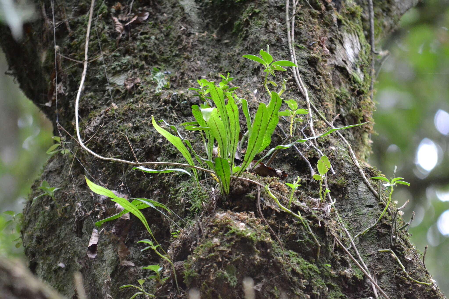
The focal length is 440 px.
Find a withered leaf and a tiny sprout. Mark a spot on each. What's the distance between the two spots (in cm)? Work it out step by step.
Withered leaf: at (266, 170), depth: about 81.6 cm
Tiny sprout: at (321, 176), depth: about 75.7 cm
Gap across the image: about 8.9 cm
Depth gap = 81.6 - 75.7 = 5.9 cm
Straight-line distance = sqrt(gap across the image^2 + depth gap^2) = sqrt(8.9^2 + 5.9^2) = 10.7 cm
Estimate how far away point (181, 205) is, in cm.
82.1
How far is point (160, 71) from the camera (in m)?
1.063
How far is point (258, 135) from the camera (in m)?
0.713
